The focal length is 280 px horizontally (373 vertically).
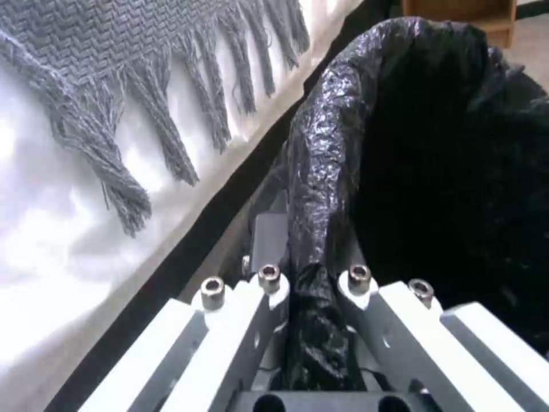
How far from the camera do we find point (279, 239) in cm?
11.1

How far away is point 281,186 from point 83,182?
14.9cm

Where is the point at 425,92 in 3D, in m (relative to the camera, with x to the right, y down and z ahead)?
(0.084, -0.048, 0.156)

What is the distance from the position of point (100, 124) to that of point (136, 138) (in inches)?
1.11

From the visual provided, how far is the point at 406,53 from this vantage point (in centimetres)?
14.3

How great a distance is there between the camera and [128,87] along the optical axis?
217 millimetres

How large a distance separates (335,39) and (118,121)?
623 millimetres

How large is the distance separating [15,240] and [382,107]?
0.23 meters

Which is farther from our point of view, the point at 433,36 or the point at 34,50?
the point at 34,50

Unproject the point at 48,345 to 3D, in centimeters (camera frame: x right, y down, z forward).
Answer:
(-15.1, 6.9, 18.3)

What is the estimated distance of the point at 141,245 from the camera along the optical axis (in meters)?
0.23

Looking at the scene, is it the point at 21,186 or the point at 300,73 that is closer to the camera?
the point at 21,186

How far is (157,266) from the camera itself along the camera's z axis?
0.28 metres

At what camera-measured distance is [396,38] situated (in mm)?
139

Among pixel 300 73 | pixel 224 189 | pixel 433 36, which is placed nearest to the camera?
pixel 433 36

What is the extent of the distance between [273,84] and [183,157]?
0.16 m

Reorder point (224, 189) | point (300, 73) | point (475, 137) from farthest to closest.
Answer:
point (300, 73)
point (224, 189)
point (475, 137)

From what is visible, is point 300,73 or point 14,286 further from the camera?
point 300,73

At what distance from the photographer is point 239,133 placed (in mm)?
332

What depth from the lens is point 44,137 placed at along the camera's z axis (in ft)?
0.57

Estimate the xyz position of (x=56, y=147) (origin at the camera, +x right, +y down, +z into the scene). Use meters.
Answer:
(-0.143, -0.029, 0.180)

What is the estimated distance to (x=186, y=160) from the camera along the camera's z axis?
262 millimetres

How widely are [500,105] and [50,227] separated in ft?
0.91
